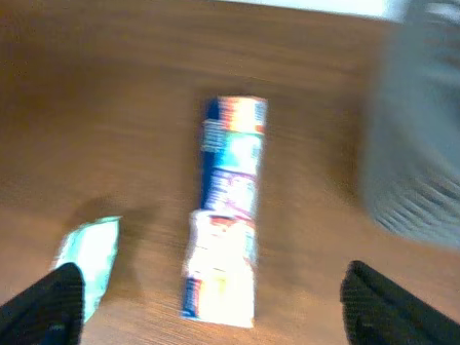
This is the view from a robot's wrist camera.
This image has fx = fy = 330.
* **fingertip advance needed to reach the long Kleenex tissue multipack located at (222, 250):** 21 centimetres.
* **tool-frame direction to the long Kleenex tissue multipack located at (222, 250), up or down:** Down.
